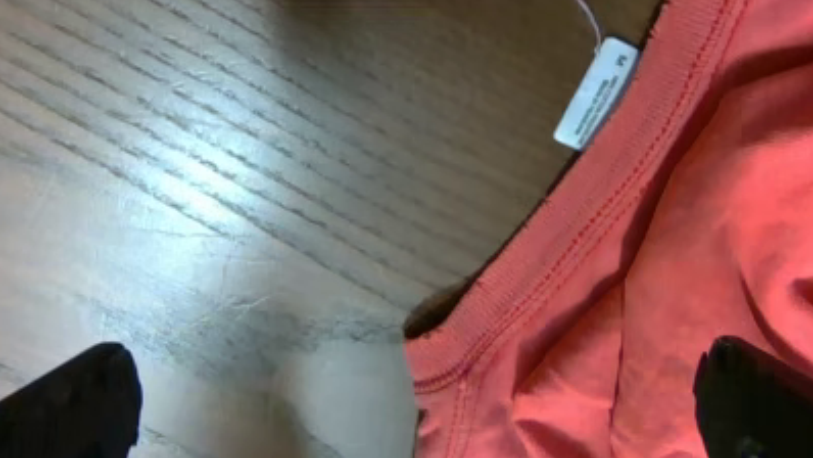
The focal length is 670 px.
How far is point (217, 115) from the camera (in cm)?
17.6
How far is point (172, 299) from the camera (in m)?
0.192
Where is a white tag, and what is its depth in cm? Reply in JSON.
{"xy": [607, 76], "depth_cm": 18.2}
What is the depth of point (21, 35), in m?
0.164
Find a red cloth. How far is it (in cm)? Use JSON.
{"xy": [807, 203], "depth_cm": 17.1}
